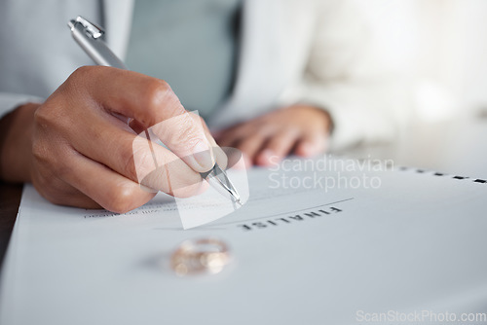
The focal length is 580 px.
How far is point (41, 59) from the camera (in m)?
0.42
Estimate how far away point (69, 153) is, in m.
0.27
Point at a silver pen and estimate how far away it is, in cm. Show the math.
Position in the image: (109, 58)
Endpoints: (72, 19), (240, 202)
Span in pixels = √((240 − 72)² + (202 − 19)²) = 248 px
True span ≈ 12.7 cm
Depth = focal length × true span / span in pixels = 580 × 12.7 / 248 = 29.7 cm
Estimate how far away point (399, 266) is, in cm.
20.3
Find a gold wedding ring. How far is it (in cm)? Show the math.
Position in the image: (200, 257)
Endpoints: (170, 262), (228, 251)
Span in pixels = √((228 − 170)² + (262 − 251)²) = 59 px
True span ≈ 2.1 cm
Depth = focal length × true span / span in pixels = 580 × 2.1 / 59 = 20.6 cm
